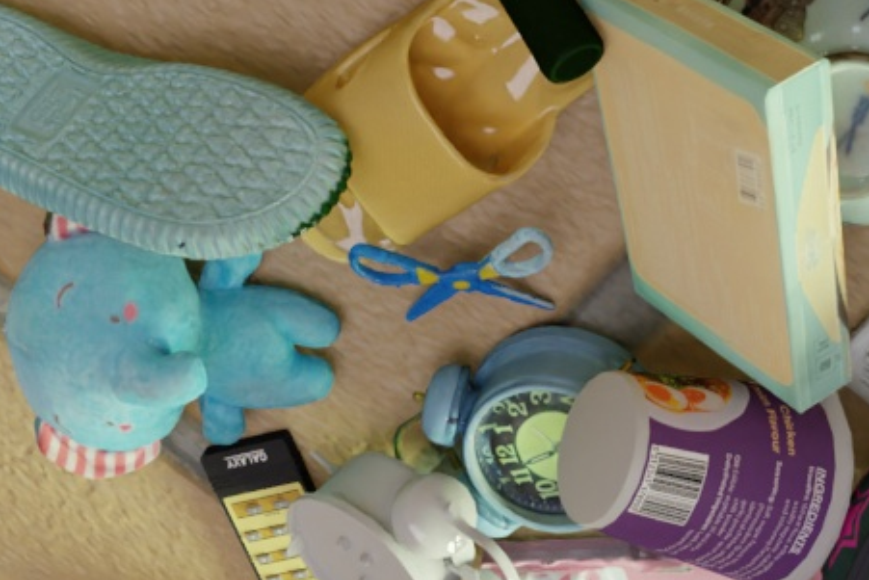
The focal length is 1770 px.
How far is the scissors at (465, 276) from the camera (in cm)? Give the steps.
Opposite edges: (350, 268), (552, 254)
Physical span parallel to the image plane ≈ 11.2 cm
Span in the image = √((552 - 350)² + (268 - 254)²) = 202 px
Distance from the camera = focal length × physical span / span in the image = 1770 × 11.2 / 202 = 98.1 cm
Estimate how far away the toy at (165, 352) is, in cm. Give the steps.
Opposite edges: (3, 329), (340, 329)
Physical span parallel to the image plane ≈ 18.8 cm
Span in the image = 340 - 3 = 337 px
Distance from the camera = focal length × physical span / span in the image = 1770 × 18.8 / 337 = 98.7 cm
